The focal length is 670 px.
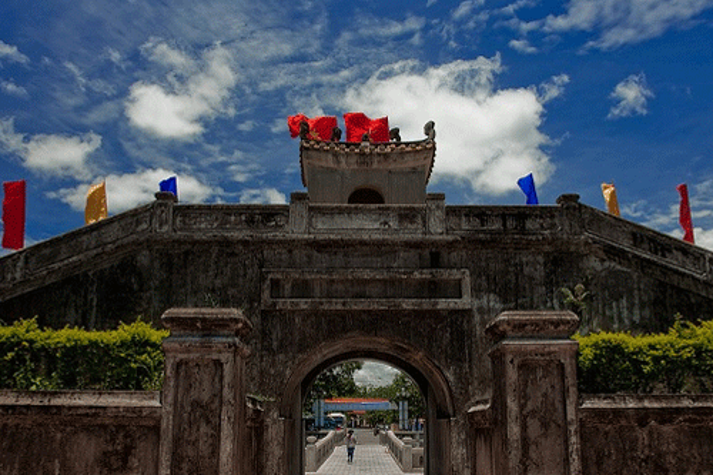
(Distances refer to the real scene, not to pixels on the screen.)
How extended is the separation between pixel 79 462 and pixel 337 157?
1041 cm

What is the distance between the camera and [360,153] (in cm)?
1762

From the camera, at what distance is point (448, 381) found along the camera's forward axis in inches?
512

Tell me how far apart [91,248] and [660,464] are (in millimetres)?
11163

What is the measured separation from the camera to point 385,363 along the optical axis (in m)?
16.7

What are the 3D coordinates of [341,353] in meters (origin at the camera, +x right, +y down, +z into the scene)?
(-0.33, 2.55, 14.72)

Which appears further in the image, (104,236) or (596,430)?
(104,236)

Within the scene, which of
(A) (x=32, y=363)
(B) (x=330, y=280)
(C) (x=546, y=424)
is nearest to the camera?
(C) (x=546, y=424)

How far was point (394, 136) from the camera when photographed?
18.5 metres

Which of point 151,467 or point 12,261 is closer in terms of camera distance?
point 151,467

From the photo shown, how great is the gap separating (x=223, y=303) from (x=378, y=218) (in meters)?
3.62

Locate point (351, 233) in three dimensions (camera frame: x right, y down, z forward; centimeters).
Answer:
(-10, -8, 1384)

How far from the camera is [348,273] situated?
528 inches

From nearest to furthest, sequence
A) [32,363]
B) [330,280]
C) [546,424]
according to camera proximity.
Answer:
[546,424] < [32,363] < [330,280]

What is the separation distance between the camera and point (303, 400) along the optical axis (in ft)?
55.7

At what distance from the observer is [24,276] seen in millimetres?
13697

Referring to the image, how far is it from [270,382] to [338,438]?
1358 inches

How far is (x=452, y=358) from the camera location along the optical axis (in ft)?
43.1

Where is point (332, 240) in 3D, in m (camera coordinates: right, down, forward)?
(-0.48, 0.06, 13.72)

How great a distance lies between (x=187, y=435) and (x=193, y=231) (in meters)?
5.70

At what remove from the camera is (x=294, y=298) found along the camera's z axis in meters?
13.4

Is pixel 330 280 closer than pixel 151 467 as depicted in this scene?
No

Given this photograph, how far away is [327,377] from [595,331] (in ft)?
117
